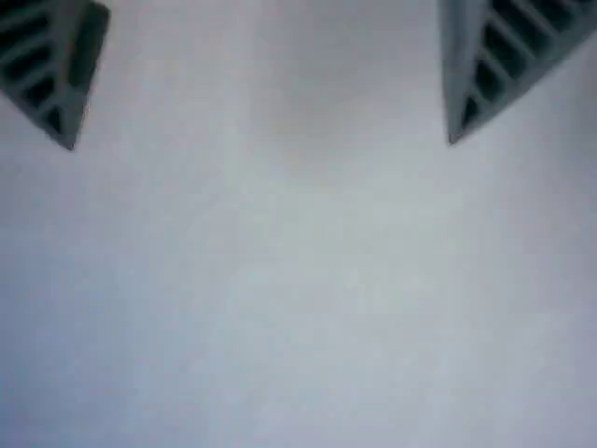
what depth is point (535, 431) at Roughly 15.4 centimeters.
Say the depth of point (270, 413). Roughly 15.5 centimeters from the viewpoint.
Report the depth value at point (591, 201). Close to 19.1 centimeters.
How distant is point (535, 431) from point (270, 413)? It comes to 9.7 centimeters.
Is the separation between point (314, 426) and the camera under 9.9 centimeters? No
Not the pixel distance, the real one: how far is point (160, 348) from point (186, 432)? It's about 3.1 centimeters.
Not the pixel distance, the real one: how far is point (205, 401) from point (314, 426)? 4.1 centimeters
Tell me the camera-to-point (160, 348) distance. Its depth is about 16.4 centimeters.
